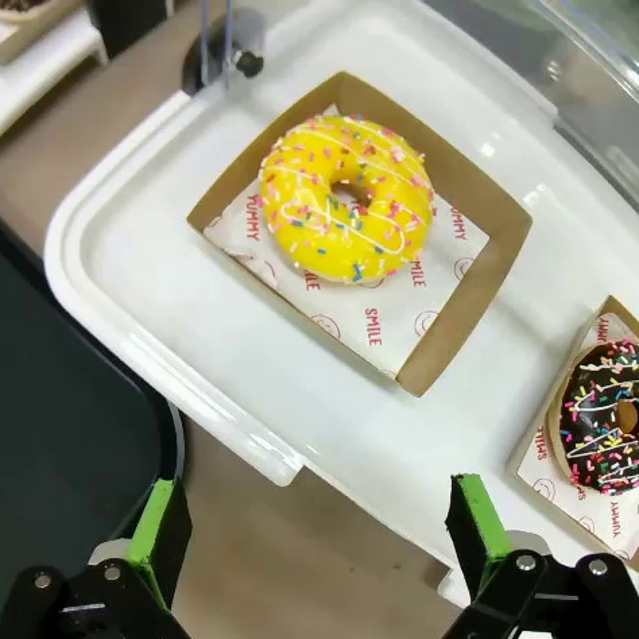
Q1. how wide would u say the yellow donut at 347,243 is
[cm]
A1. about 8.8 cm

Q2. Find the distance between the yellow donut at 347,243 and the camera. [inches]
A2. about 9.1 in

